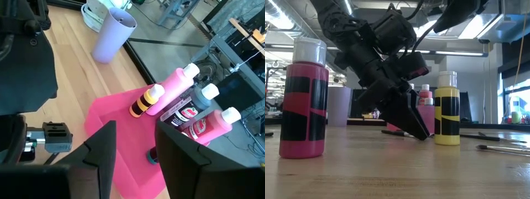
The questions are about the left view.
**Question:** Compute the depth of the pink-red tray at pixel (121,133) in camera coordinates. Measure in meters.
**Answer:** 0.393

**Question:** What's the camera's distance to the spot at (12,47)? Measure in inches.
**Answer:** 4.3

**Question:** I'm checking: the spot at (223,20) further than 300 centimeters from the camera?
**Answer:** Yes

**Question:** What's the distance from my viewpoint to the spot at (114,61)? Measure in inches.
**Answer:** 20.9

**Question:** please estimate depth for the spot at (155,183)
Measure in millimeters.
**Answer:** 343

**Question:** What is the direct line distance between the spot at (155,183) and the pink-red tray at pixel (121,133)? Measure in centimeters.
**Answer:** 12.0

